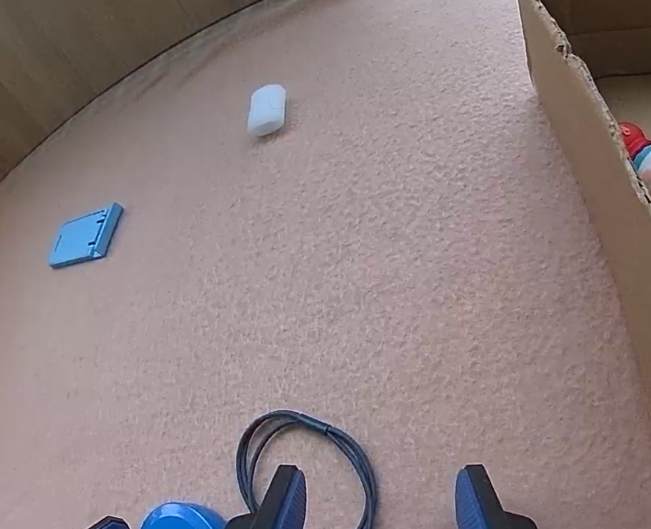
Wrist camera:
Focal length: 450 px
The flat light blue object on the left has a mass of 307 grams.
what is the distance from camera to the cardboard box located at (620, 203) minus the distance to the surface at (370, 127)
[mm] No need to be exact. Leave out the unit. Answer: -116
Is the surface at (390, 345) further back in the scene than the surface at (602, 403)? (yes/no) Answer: Yes.
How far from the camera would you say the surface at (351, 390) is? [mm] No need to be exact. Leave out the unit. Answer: 153
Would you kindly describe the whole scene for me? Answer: A two-fingered gripper is above a pinkish-beige textured surface with a few scattered items: a small white rounded object, a flat light blue item, a coiled black cable and a partly visible shiny blue object. On the right is an open cardboard box with something colourful inside, and a wooden surface can be seen at the top left.
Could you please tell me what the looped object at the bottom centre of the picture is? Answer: A coiled black cable
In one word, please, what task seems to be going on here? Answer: Tidying
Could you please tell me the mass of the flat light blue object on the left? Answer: 307 grams
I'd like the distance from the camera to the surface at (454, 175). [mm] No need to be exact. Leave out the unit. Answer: 178
